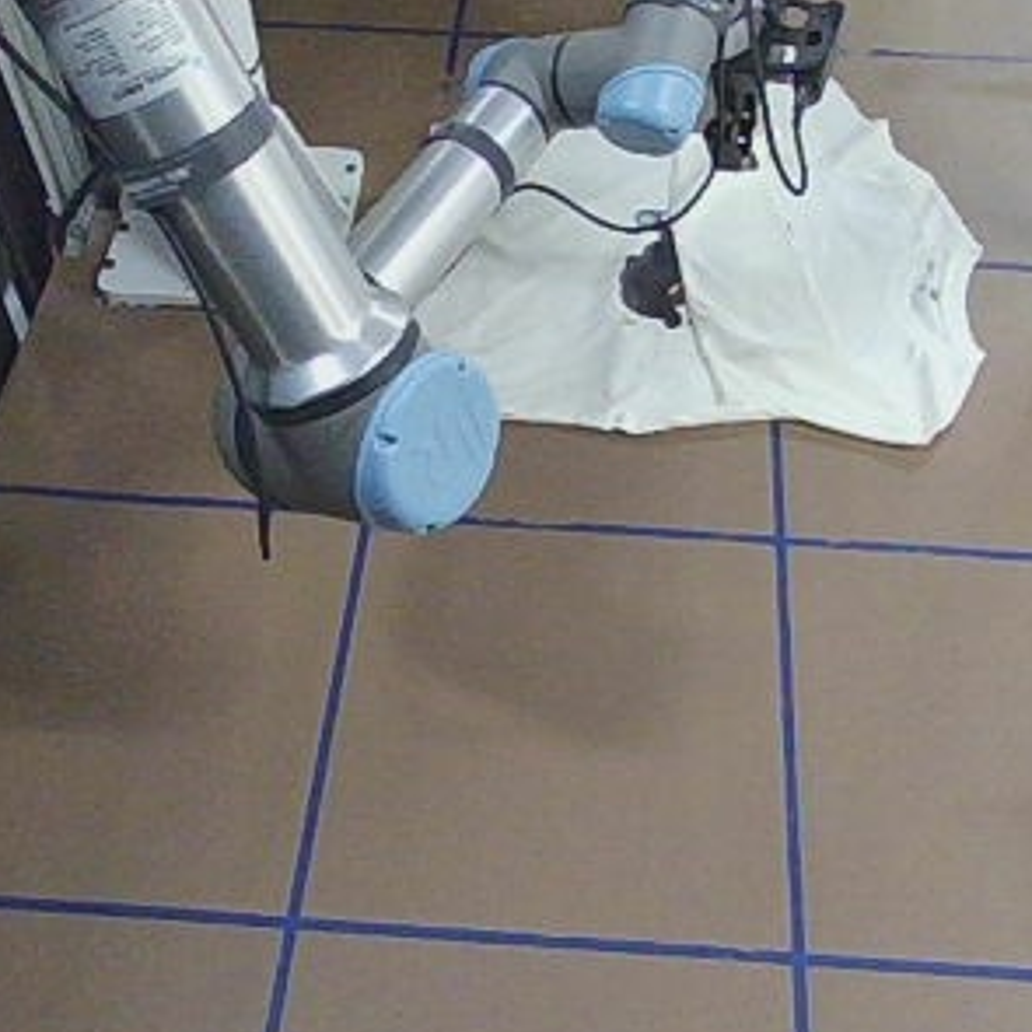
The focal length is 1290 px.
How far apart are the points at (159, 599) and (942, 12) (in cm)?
132.7
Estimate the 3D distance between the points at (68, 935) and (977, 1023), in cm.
70.5
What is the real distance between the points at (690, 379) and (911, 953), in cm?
62.9
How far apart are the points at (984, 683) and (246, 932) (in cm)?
66.6
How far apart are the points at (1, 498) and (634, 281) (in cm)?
70.4
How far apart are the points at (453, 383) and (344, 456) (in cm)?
8.0
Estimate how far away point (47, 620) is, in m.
1.19
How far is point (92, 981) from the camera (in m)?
1.00
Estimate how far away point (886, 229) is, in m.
1.49
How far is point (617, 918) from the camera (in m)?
1.03
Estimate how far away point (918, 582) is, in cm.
121.5
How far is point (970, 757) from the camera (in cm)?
110.9
